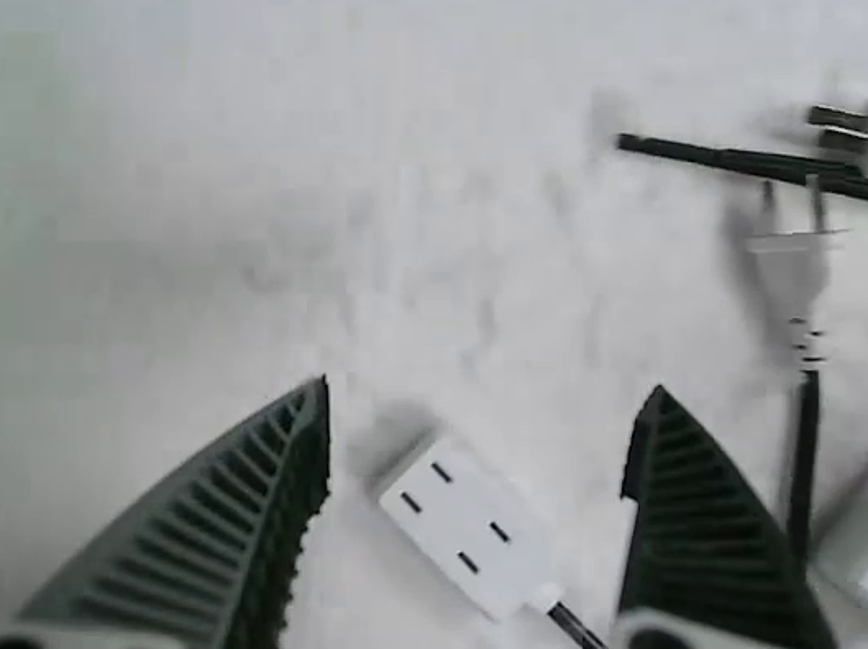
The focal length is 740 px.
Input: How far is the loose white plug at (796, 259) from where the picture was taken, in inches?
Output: 8.5 in from the camera.
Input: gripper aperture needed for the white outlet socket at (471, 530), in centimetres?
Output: About 3.1 cm.
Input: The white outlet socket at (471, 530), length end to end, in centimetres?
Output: I'd guess 5.8 cm.
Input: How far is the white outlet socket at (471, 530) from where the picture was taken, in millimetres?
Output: It's 215 mm away.
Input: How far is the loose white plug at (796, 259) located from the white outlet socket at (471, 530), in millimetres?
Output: About 123 mm.
